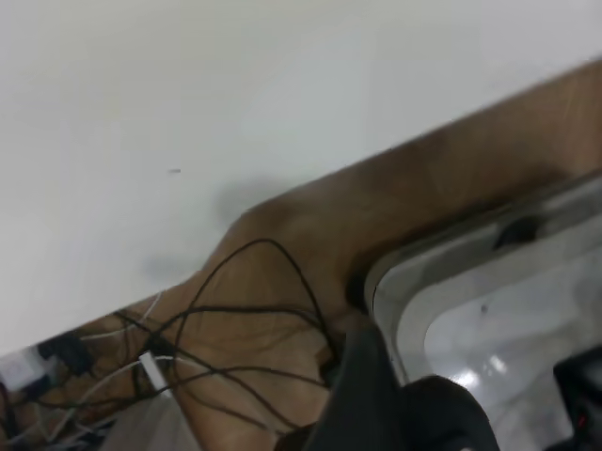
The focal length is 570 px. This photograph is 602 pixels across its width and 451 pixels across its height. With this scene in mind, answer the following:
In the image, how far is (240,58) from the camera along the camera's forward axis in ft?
1.012

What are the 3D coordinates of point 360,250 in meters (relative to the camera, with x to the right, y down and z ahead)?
(0.043, 0.014, 0.460)

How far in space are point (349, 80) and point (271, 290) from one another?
214mm

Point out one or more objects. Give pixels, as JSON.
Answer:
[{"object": "shiny metal plate", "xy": [498, 300]}]

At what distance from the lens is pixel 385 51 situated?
1.030 ft

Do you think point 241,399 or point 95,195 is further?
point 241,399

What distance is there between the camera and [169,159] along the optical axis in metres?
0.307

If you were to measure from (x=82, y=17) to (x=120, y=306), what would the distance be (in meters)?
0.152

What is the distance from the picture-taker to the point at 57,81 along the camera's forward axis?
302 mm

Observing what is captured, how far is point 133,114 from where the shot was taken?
0.305 meters

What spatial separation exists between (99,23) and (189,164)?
8.6 centimetres

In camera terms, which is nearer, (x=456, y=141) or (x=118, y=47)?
(x=118, y=47)

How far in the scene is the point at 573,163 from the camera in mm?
469

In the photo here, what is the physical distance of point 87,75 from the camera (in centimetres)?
30.3

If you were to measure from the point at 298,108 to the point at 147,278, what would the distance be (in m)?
0.122

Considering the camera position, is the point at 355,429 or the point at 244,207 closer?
the point at 355,429

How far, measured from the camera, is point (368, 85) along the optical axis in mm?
314

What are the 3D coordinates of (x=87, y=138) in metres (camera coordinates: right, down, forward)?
(-0.115, -0.049, 0.304)
